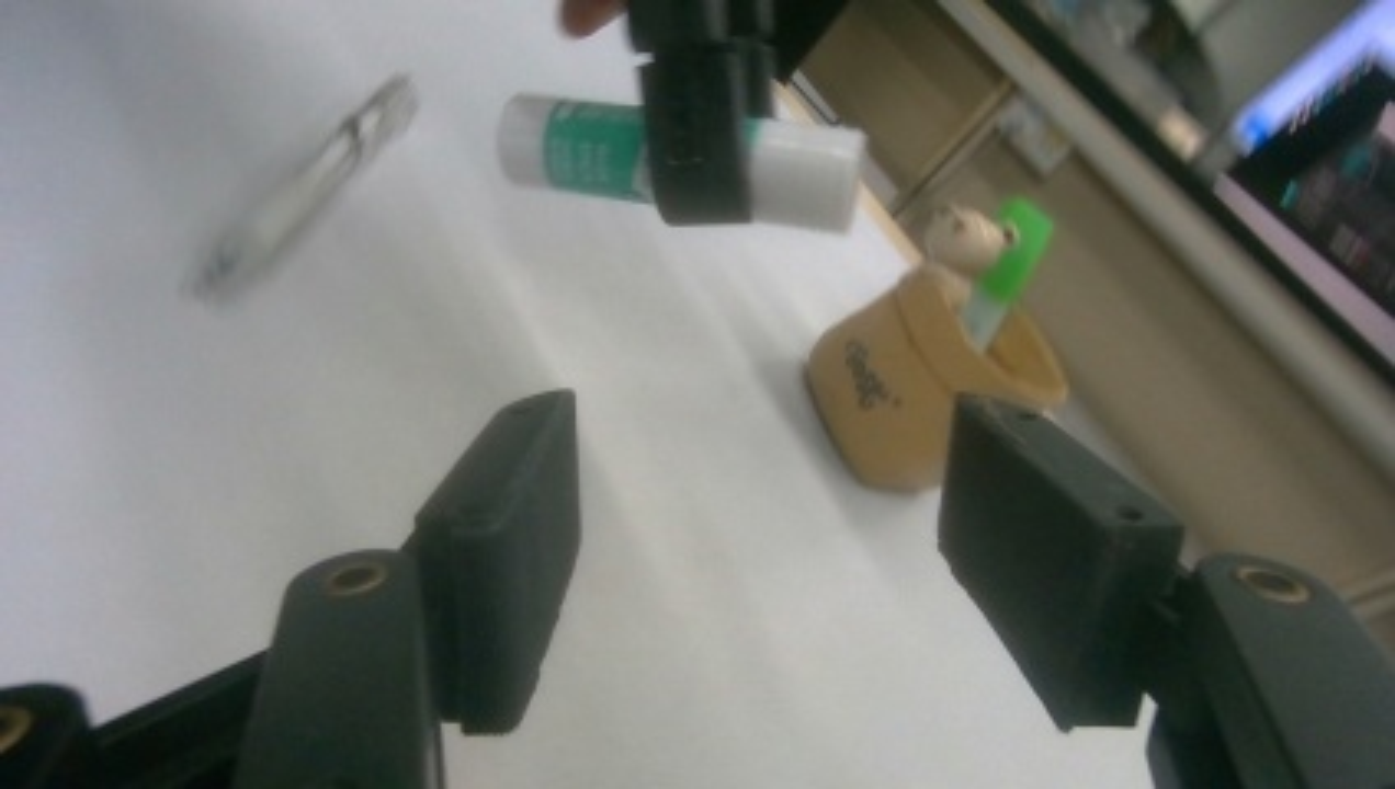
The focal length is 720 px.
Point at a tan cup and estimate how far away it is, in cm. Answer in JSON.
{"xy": [893, 359], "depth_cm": 28.3}
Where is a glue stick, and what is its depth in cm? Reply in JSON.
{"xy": [567, 139], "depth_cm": 19.0}
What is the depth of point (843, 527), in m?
0.278
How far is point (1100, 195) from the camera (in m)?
1.382
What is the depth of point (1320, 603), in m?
0.061
